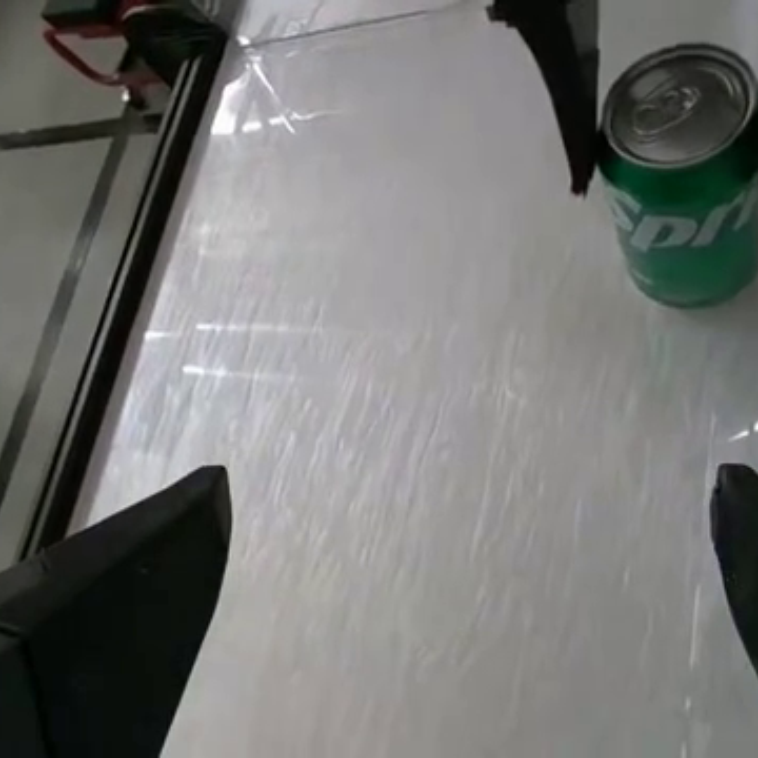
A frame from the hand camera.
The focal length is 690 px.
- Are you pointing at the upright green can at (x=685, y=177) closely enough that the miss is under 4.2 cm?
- no
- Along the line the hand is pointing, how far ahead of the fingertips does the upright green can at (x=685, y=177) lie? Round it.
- approx. 6 in
